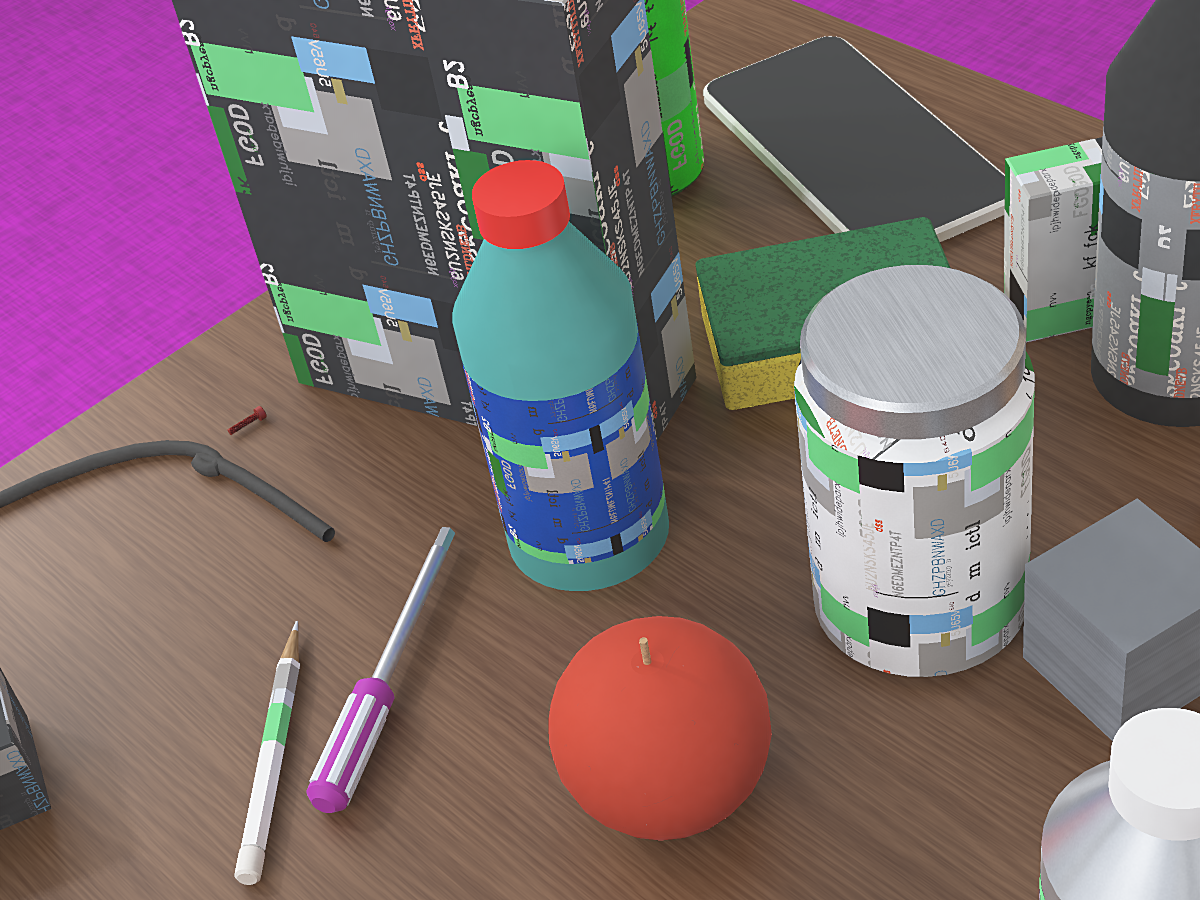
Please estimate how far the screwdriver near 370,701 lies from the bottle near 558,388.
12.8 cm
Please estimate how far the cube near 1117,617 lies from the point at 346,865.
26.1 cm
Please estimate how far the point at 1174,794 lies from the point at 807,491.
19.6 cm
